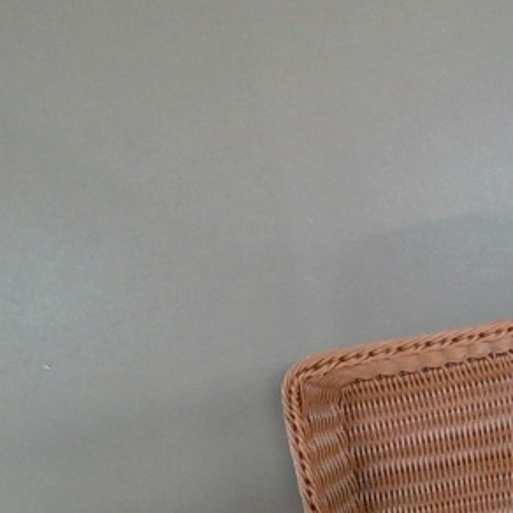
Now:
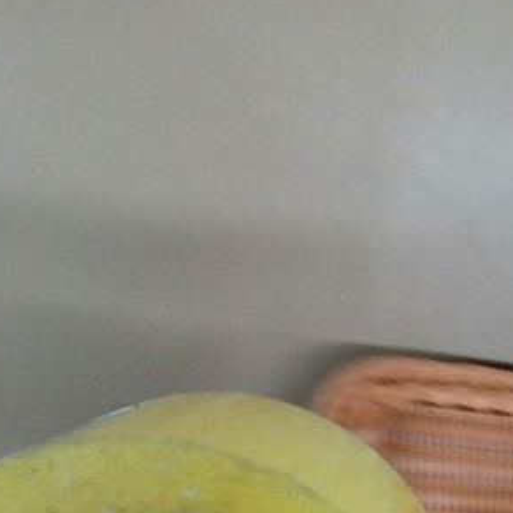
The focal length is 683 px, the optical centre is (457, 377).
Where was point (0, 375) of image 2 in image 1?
[126, 436]
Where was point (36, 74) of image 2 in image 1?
[100, 270]
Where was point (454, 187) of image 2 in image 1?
[332, 250]
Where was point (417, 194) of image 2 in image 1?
[313, 261]
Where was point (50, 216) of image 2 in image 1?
[127, 341]
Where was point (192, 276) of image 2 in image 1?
[207, 350]
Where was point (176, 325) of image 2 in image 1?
[207, 380]
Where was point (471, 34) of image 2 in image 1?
[311, 163]
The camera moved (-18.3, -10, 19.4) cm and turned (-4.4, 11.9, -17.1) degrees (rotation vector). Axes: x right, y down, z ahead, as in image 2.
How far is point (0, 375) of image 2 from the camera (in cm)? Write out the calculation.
In image 1: (126, 436)
Lens distortion: too large to triangulate
Depth by eye: about 35.8 cm
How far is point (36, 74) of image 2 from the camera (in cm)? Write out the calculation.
In image 1: (100, 270)
Lens distortion: too large to triangulate
Depth by eye: about 32.7 cm
